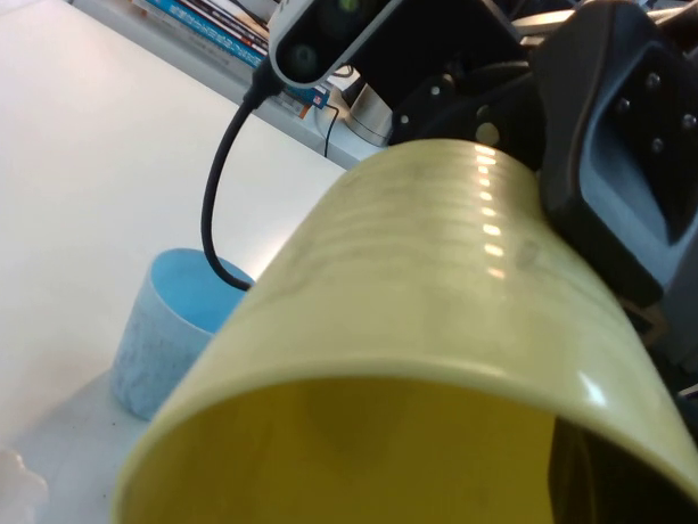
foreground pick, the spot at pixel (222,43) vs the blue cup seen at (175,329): blue cup seen at (175,329)
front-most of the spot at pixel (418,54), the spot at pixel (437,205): spot at pixel (437,205)
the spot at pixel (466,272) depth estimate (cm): 9
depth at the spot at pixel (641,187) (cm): 13
